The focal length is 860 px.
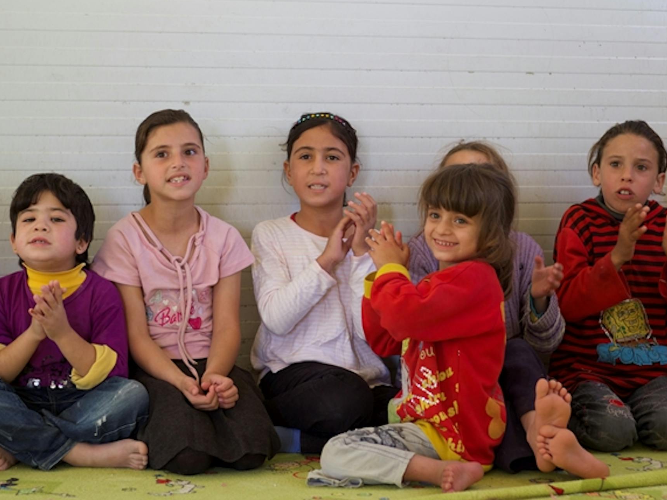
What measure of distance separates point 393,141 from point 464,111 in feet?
0.74

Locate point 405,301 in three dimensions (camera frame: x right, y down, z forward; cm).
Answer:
(14, 10, 171)

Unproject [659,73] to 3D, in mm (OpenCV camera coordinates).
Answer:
(970, -525, 2568)

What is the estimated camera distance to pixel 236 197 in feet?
7.94

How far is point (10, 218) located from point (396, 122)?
109 cm

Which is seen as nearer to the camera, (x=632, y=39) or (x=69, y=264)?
(x=69, y=264)

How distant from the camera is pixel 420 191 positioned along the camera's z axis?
1917 millimetres

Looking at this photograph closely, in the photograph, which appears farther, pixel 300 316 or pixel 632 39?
pixel 632 39

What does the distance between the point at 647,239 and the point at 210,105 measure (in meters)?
1.23

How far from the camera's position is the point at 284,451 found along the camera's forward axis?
6.71ft

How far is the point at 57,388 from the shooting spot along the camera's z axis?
6.33 ft

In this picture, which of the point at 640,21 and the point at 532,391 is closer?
the point at 532,391

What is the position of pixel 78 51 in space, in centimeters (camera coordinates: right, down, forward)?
(-69, -54, 233)

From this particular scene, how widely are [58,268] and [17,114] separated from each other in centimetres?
55

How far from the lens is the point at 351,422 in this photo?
6.47 feet

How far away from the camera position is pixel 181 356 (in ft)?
6.83

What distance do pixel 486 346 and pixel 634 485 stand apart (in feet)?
1.27

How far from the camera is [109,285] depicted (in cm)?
204

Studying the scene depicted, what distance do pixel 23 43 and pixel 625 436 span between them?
1831mm

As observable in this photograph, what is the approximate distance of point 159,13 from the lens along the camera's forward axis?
2.34 meters

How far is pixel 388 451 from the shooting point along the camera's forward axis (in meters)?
1.71
